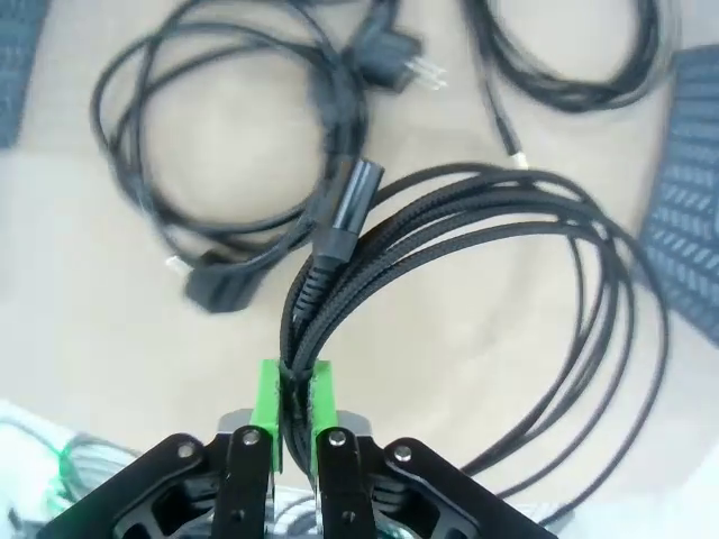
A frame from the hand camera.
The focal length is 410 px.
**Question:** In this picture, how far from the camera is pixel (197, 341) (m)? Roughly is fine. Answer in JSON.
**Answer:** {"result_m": 0.27}

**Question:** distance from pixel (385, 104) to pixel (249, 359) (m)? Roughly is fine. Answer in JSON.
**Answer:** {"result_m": 0.19}

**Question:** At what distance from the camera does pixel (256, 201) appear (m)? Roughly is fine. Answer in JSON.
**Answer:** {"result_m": 0.24}

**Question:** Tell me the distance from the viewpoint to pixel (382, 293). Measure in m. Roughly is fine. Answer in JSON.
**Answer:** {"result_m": 0.27}

